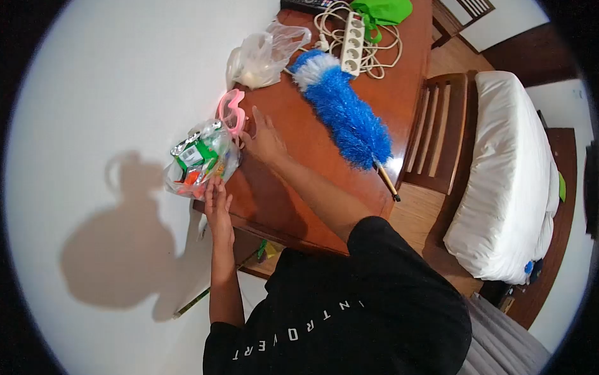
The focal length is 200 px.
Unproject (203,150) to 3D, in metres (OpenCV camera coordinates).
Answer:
(-0.218, -0.085, 0.401)

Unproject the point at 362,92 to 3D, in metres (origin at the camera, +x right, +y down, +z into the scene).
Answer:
(0.195, -0.295, 0.534)

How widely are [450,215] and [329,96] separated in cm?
155.9

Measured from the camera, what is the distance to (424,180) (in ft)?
1.616

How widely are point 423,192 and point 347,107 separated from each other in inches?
45.03

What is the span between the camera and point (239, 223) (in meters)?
0.576

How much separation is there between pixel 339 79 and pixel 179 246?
26.87 inches

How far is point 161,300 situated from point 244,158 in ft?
1.672

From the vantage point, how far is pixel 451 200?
1.323 meters

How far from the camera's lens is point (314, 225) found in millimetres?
567

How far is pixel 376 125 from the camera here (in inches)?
19.47

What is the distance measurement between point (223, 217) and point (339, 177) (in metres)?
0.336

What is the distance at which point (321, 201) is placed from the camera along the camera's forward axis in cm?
34.9

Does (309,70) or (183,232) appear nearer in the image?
(309,70)

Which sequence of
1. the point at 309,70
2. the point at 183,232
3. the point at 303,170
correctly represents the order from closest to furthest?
the point at 303,170 < the point at 309,70 < the point at 183,232

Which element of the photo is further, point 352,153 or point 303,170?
point 352,153

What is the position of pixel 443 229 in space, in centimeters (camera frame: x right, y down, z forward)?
(124.5, 36.3, 131.5)

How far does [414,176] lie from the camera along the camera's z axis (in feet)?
1.745

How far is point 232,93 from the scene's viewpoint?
1.638ft

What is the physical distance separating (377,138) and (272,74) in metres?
0.321

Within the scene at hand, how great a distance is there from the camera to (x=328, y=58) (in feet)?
1.470

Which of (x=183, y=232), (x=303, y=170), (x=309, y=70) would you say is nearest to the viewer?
(x=303, y=170)
